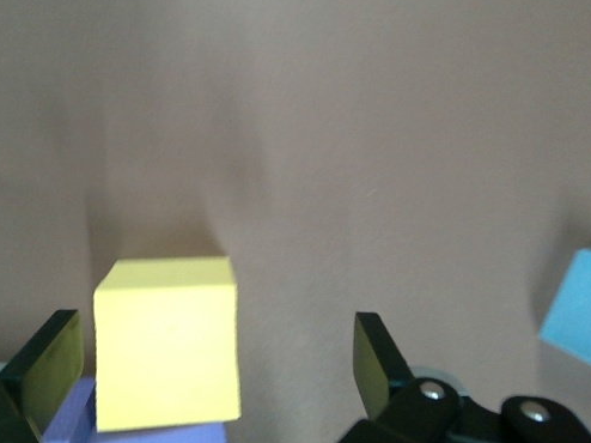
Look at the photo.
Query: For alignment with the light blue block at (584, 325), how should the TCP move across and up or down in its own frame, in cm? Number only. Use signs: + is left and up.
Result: -19.9, -3.7
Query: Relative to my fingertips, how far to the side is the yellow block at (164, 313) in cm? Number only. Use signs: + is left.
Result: 2.5
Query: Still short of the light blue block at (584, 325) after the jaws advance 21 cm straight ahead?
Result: No
